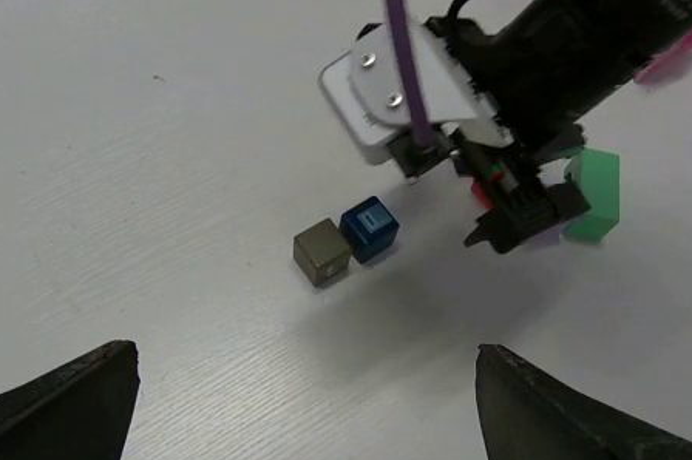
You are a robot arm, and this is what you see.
does the tool need to go right to center on the green block seen at (592, 170)
Write 1 for yes and 0 for no.
Answer: 1
does the tool need to go right to center on the dark blue cube
Write 1 for yes and 0 for no.
Answer: 1
If we only count the gripper's forward direction, how far is the grey block seen at (322, 250) from the fingertips, in centimetres? No need to be exact.
Answer: 19 centimetres
how far forward along the approach axis is the dark blue cube relative to the finger tips
(Unit: centimetres) No need to be exact.
Answer: 21 centimetres
How far does the hand have to reach forward to get level with the green block seen at (592, 170), in centimetres? No need to be exact.
Answer: 27 centimetres
